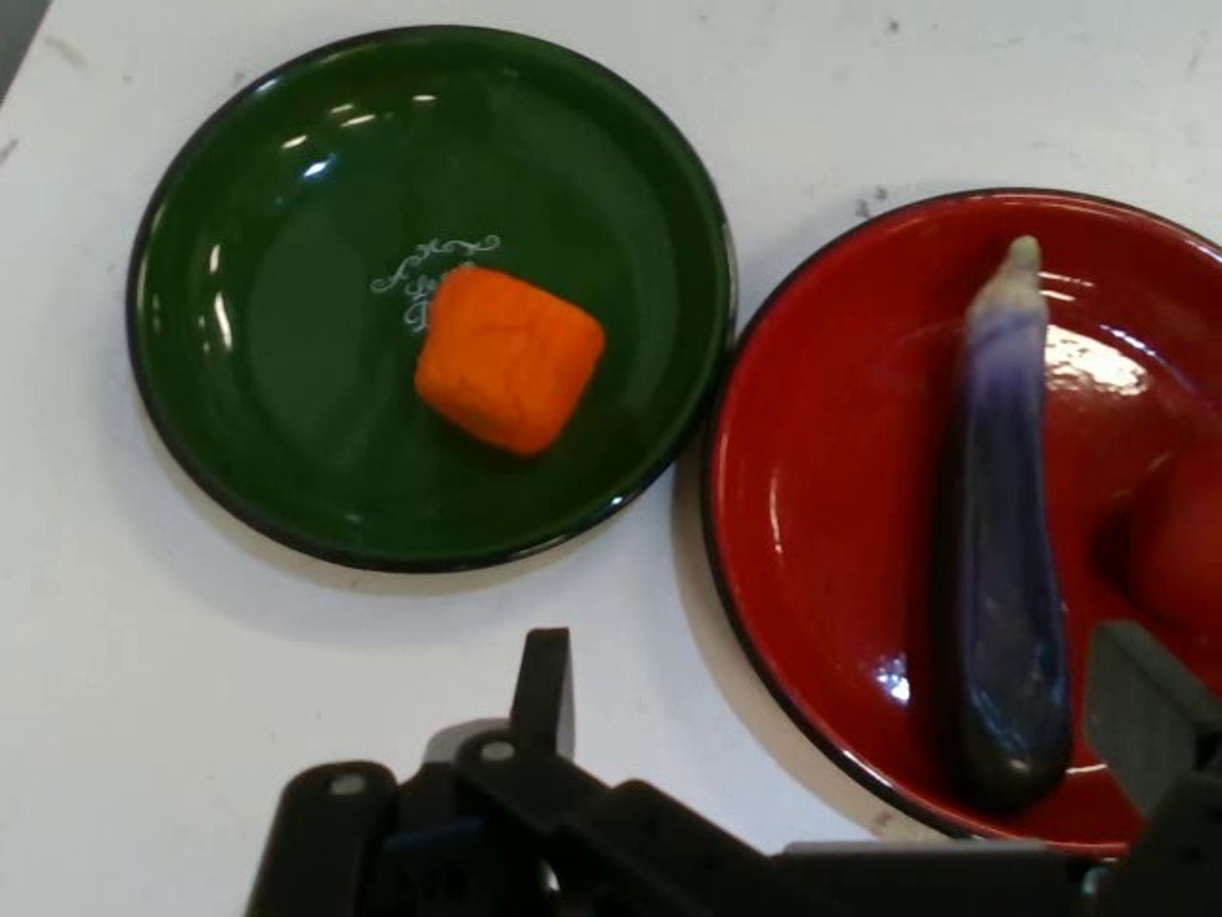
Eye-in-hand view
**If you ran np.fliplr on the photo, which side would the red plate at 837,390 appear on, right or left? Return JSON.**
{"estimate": "left"}

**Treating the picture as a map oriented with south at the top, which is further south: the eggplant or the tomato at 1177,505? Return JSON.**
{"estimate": "the tomato"}

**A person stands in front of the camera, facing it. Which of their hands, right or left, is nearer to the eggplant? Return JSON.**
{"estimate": "left"}

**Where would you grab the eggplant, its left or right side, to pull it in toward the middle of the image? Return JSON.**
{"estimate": "left"}

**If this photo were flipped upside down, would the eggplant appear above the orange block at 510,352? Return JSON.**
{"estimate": "yes"}

